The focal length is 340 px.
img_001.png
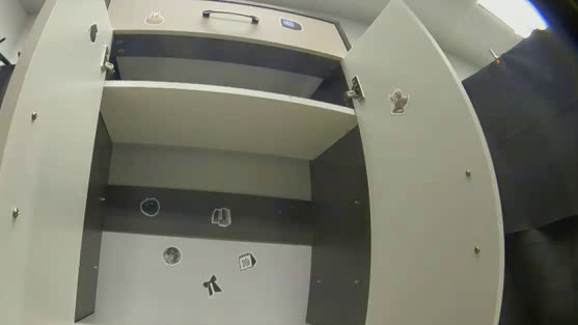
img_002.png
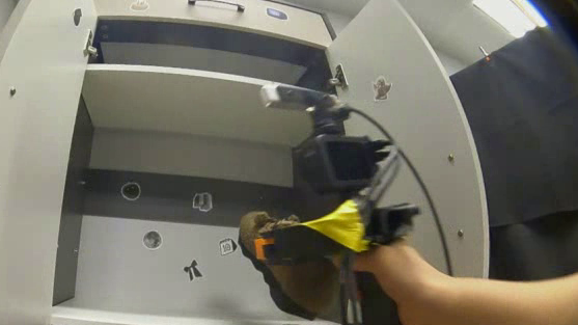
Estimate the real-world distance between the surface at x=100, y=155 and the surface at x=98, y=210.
5.8 in
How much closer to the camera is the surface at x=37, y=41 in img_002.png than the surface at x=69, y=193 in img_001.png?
2.9 in
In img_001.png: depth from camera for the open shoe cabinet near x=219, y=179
30.8 in
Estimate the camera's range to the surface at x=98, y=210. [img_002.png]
24.9 in
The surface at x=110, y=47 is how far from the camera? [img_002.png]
24.6 in
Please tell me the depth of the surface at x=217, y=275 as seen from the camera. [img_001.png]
27.9 in
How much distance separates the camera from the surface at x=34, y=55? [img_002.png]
10.0 in
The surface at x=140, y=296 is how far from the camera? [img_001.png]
24.4 in
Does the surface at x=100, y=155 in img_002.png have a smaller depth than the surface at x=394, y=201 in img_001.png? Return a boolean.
False
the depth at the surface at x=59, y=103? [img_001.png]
11.4 in
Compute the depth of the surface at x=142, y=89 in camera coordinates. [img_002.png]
22.7 in
